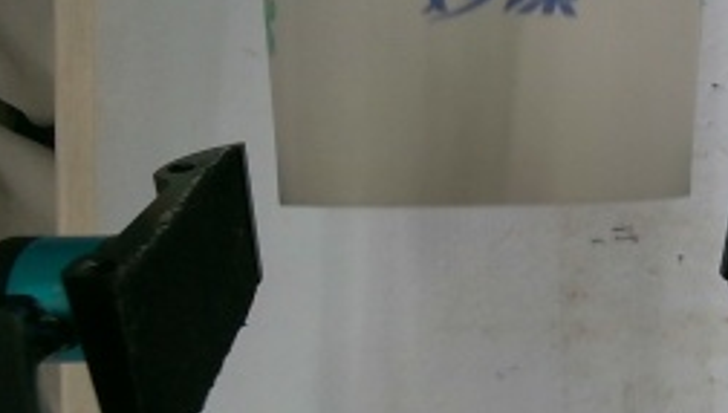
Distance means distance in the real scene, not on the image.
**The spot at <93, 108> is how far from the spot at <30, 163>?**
~17.2 cm

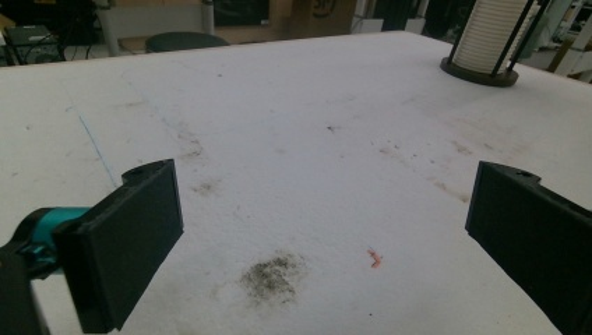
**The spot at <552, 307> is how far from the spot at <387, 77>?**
~37.3 cm

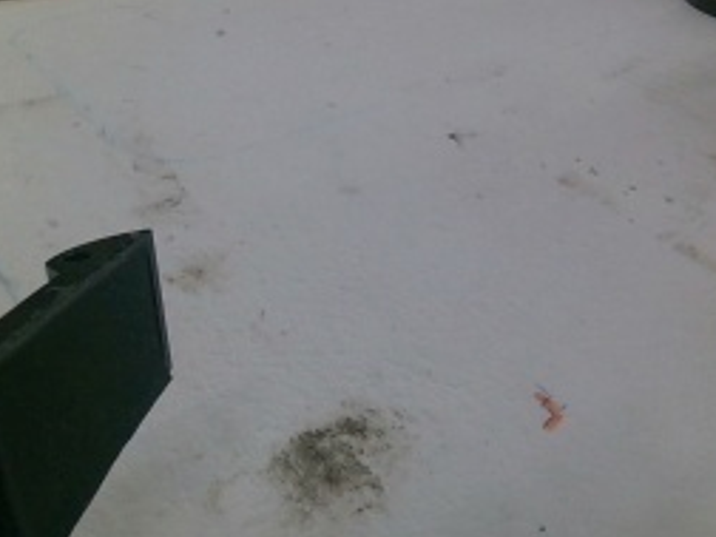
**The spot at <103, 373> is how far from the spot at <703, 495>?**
~13.1 cm

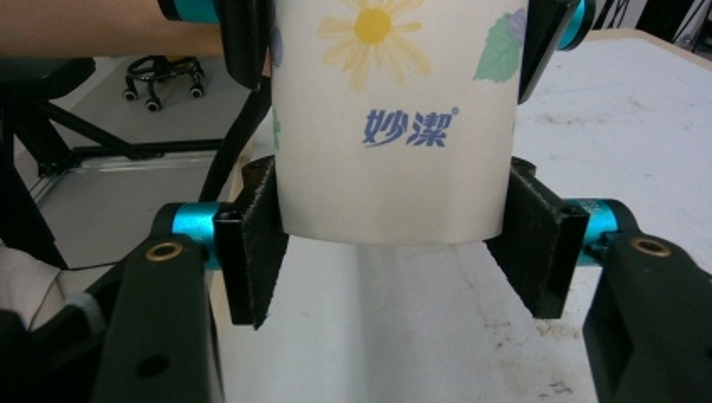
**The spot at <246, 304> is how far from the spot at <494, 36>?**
~7.2 cm

